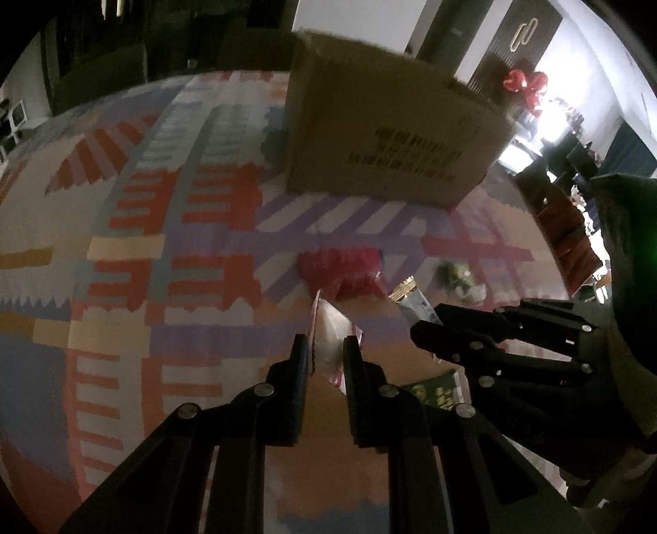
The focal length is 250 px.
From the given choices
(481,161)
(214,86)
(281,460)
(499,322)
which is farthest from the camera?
(214,86)

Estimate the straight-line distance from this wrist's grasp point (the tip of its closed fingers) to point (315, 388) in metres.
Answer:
0.064

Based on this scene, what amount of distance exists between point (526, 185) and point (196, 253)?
0.809 m

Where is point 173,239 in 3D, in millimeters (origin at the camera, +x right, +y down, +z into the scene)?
(-141, -37, 201)

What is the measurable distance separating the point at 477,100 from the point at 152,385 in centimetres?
35.9

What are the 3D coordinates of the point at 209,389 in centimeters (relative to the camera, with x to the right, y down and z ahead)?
(-8.3, 7.9, 15.5)

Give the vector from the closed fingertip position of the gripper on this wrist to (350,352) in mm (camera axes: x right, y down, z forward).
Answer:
(11, -2, -22)

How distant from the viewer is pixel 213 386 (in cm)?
15.7

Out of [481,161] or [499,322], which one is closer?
[499,322]

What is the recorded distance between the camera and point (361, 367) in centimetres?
9.7

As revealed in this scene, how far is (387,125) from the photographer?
7.33 inches

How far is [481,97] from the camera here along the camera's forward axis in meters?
0.151

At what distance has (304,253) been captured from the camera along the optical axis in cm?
21.3

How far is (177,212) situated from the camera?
0.214 meters

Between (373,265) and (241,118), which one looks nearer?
(373,265)

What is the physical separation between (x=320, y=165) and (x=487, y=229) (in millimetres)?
268

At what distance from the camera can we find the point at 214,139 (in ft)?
0.909

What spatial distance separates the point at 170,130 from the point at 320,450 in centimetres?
43.1

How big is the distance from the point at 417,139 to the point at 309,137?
4.01 inches

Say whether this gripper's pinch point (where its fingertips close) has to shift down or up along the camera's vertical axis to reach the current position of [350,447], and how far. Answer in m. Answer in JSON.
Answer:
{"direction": "down", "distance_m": 0.090}

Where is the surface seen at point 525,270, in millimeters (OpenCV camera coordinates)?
(313, -14, 304)

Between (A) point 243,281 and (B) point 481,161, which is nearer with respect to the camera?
(A) point 243,281

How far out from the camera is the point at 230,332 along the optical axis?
0.586 feet

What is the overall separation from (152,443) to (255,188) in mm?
248

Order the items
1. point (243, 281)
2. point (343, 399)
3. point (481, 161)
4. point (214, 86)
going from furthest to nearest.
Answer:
point (214, 86), point (481, 161), point (243, 281), point (343, 399)

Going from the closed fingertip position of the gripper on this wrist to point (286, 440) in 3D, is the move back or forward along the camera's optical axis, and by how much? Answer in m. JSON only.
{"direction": "back", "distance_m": 0.066}

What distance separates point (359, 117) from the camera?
0.177 meters
